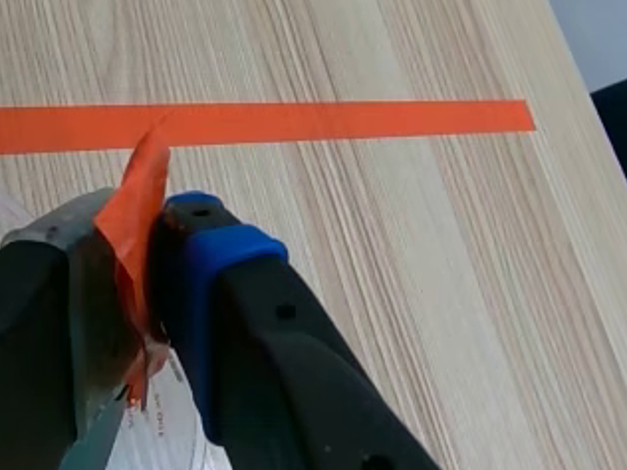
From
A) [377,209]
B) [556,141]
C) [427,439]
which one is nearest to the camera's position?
[427,439]

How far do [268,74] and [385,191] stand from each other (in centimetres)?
8.1

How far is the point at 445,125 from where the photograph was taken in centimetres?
42.5

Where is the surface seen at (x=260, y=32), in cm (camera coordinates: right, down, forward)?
(-2.6, -9.9, 37.7)

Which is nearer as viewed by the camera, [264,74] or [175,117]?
[175,117]

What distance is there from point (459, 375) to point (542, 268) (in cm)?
9.2

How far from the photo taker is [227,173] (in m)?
0.339

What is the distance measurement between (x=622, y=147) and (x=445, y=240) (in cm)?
19.7

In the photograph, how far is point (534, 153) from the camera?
45.9 cm

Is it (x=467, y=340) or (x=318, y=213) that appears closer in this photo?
(x=318, y=213)

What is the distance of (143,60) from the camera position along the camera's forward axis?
1.095ft

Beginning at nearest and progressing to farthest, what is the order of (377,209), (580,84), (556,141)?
(377,209)
(556,141)
(580,84)

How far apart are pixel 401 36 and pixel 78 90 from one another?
0.195 metres

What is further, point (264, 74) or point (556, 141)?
point (556, 141)

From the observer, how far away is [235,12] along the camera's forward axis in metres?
0.372

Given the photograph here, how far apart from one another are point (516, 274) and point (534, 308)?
1.9 cm

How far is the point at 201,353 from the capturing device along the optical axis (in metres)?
0.110

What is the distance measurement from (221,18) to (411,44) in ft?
0.389

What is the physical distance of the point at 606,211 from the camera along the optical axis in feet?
1.566

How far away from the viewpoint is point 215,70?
1.161 ft

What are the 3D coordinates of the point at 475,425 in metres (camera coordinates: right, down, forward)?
(0.073, 0.087, 0.368)

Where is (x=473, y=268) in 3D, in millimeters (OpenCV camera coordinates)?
(79, 17, 402)

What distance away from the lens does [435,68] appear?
0.438m
